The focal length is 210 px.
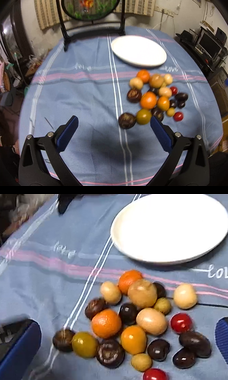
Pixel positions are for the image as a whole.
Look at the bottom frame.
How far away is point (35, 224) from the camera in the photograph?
63.6 centimetres

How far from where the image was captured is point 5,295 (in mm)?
461

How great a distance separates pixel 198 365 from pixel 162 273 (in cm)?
18.2

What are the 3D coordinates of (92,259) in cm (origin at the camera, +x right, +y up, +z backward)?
(-4.6, 5.9, -45.6)

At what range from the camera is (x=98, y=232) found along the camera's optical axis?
50.7 centimetres

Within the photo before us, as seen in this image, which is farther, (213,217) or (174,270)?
(213,217)

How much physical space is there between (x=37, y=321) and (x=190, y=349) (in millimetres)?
280

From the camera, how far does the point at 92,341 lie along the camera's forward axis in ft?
1.001

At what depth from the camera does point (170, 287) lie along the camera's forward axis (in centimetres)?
35.2

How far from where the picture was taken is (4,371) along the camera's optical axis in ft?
0.249

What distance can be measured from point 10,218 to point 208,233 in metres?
1.512

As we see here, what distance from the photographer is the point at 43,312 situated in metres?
0.394

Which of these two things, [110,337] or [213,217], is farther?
[213,217]

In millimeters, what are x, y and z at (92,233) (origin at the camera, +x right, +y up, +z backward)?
(-54, 133, -512)

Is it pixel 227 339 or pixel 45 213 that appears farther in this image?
pixel 45 213

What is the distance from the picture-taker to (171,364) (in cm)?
26.9

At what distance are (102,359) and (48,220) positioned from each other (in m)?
0.506
